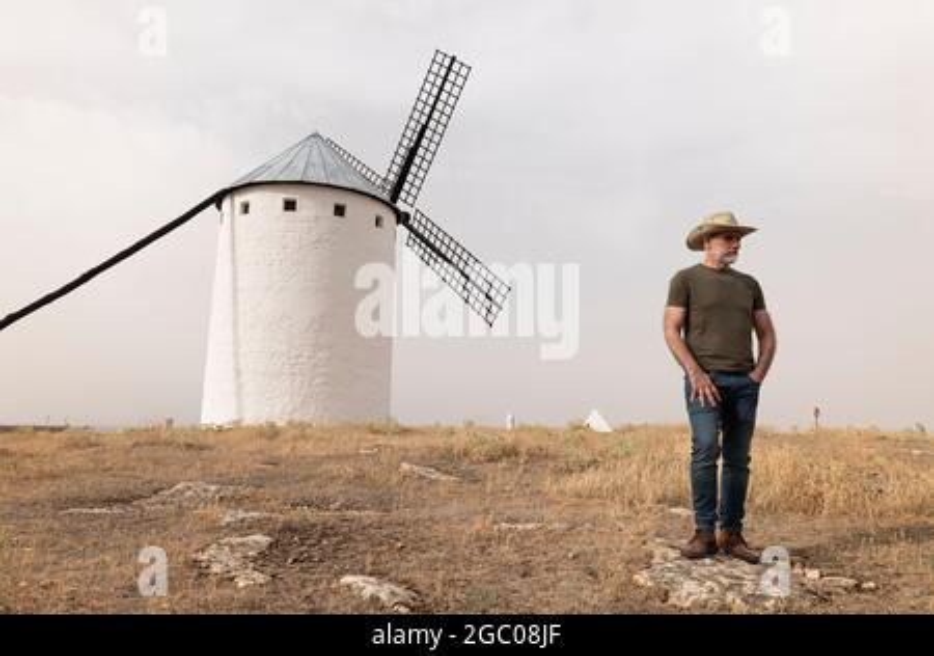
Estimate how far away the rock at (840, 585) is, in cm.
501.8
